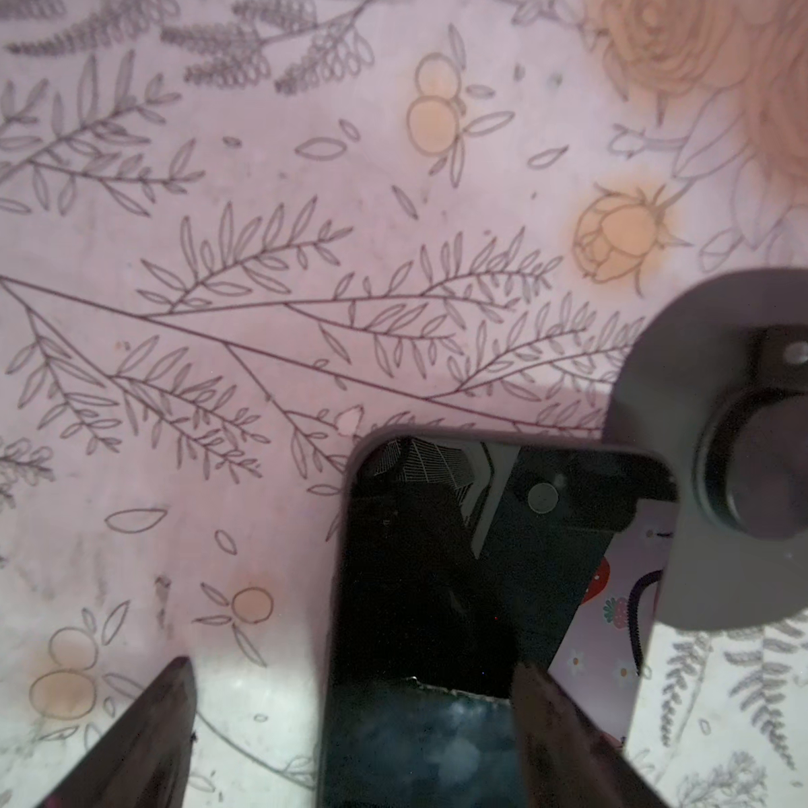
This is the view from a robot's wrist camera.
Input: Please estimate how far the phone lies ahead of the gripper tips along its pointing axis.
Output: 1.2 cm
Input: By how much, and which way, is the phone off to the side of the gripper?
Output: right 2.7 cm
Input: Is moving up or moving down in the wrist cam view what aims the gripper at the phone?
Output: up
